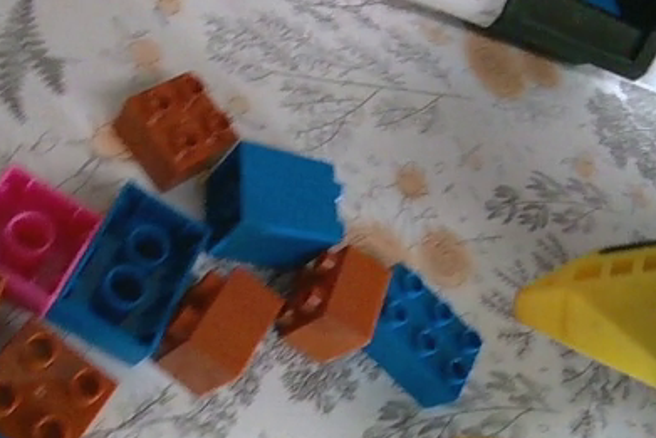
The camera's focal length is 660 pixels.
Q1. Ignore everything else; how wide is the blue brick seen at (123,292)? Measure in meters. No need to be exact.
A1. The blue brick seen at (123,292): about 0.03 meters.

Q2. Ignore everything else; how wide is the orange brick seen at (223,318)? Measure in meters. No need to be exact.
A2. The orange brick seen at (223,318): about 0.03 meters.

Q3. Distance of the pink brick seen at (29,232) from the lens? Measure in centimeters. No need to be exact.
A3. The depth is 19 centimeters.

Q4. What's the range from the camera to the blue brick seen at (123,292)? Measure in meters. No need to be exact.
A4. Maybe 0.20 meters.

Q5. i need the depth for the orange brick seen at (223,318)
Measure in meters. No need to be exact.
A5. 0.20 meters, roughly.

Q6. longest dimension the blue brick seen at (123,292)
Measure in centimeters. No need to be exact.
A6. About 5 centimeters.

